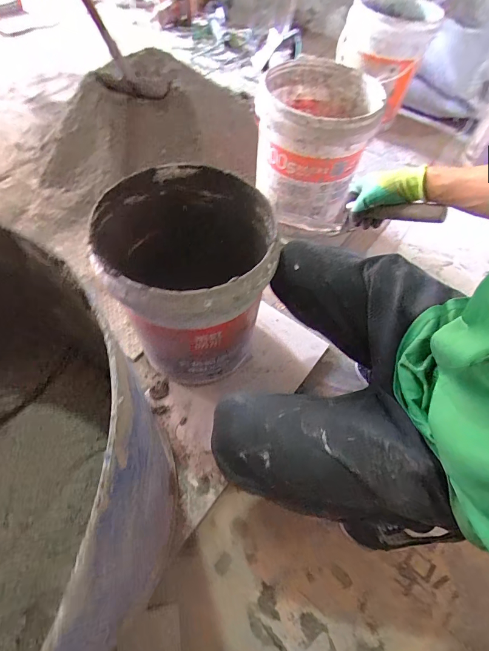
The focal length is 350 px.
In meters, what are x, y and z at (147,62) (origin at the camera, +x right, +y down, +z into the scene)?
(-0.276, -0.750, 0.990)

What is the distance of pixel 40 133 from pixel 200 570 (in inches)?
51.92

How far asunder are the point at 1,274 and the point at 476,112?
1542 millimetres

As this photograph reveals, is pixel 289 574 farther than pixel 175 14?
No

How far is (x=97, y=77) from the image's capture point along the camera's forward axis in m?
0.991

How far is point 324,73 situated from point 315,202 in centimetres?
29.9

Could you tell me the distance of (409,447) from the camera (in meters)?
0.446

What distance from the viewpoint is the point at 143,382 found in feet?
2.581

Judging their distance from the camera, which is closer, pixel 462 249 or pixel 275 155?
pixel 275 155

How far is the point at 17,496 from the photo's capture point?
1.602 ft

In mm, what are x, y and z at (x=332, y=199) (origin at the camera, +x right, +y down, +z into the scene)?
(232, -335, 919)

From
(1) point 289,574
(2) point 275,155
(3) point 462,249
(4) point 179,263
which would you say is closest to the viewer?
(1) point 289,574

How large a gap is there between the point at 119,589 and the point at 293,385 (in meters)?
0.495

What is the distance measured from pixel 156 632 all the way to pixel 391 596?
0.405 metres

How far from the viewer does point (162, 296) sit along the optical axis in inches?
18.81

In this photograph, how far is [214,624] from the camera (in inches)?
22.81

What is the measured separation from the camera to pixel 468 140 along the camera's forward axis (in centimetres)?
122.3

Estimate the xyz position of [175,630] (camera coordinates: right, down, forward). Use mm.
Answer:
(-113, 497, 566)

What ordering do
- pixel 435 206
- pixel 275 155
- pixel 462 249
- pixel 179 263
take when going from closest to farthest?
pixel 435 206 → pixel 179 263 → pixel 275 155 → pixel 462 249

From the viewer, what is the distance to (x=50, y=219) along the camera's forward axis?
1007 millimetres

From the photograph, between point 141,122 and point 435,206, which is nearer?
point 435,206

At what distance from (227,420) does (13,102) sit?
1410mm
